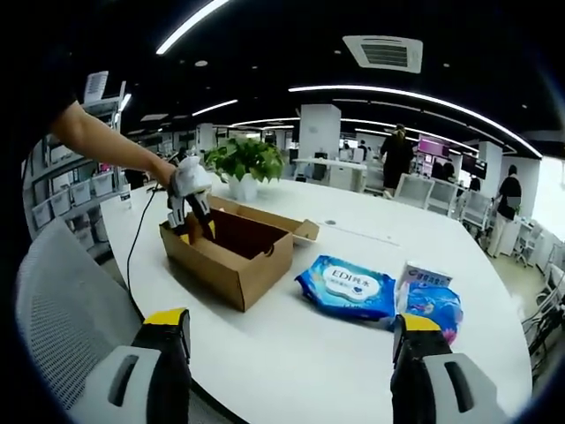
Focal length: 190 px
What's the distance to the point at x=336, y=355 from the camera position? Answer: approx. 214 mm
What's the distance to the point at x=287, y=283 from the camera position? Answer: approx. 358 mm
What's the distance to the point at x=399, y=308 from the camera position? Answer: approx. 250 mm
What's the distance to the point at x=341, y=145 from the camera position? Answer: approx. 5586 mm
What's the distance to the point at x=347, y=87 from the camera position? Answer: approx. 3197 mm
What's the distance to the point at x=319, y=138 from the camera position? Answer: approx. 5402 mm
